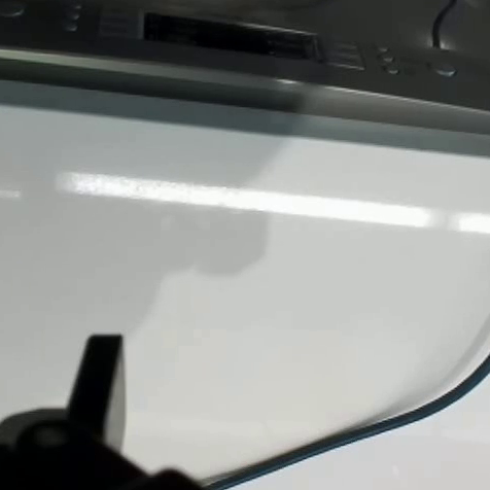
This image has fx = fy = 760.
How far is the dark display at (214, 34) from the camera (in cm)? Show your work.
Physical size ≈ 11.9 cm
Edges: (144, 25), (316, 48)
Size in pixels = √((316 − 144)² + (48 − 25)²) = 174 px
Depth = focal length × physical size ÷ size in pixels = 760 × 11.9 ÷ 174 = 52.0 cm
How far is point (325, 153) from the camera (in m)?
0.453
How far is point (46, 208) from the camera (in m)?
0.468
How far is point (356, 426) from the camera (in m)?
0.587
